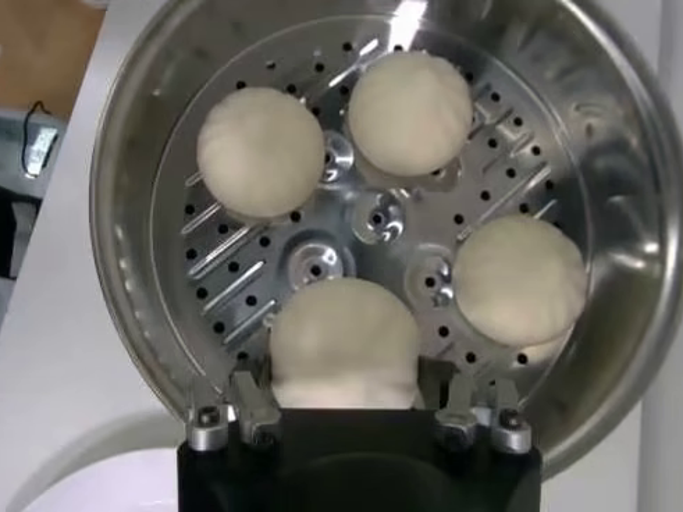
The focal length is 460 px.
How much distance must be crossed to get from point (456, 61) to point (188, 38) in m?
0.176

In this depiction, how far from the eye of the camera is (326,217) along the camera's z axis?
0.290m

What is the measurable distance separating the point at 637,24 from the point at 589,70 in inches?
14.18

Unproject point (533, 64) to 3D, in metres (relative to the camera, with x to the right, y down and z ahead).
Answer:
(0.121, -0.121, 0.293)

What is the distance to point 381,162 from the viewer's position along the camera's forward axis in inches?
11.12

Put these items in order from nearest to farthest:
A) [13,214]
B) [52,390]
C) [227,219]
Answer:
[227,219] → [52,390] → [13,214]

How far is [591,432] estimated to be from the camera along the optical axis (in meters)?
0.202

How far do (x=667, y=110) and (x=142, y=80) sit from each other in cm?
26.5

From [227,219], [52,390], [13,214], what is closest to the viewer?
[227,219]

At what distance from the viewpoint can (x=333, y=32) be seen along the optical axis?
0.309 meters

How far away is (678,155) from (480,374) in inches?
6.09

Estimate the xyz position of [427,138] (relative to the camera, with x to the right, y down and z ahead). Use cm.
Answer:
(4.9, -6.8, 26.5)

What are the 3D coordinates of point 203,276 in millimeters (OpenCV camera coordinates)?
(-85, 12, 276)

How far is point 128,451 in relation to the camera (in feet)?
1.269

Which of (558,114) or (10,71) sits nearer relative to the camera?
(558,114)

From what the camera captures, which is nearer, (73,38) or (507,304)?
(507,304)

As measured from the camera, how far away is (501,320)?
258 millimetres

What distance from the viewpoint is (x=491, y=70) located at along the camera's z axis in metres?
0.312

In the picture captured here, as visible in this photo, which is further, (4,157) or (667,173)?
(4,157)

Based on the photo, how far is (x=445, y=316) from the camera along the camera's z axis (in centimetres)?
28.5

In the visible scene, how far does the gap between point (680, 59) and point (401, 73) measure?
0.414 metres

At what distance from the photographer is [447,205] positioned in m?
0.297

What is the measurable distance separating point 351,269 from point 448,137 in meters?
0.097
